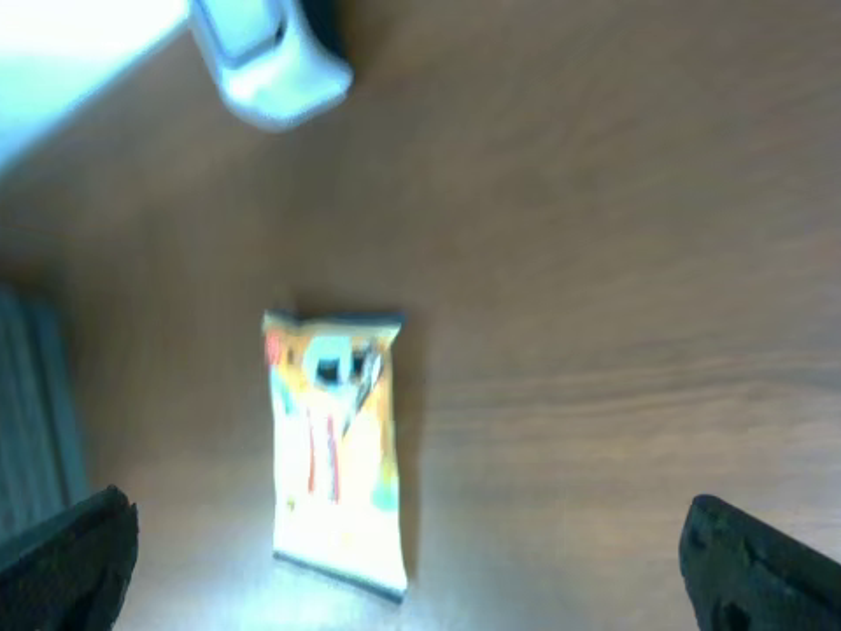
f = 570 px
[request] Determine whether the packet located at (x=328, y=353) is positioned to the right of the gripper in the frame. Answer yes or no.
[reply] No
[request] Measured only along the gripper's pointing direction, how far away from the fingertips is the packet?
[reply] 31.8 cm
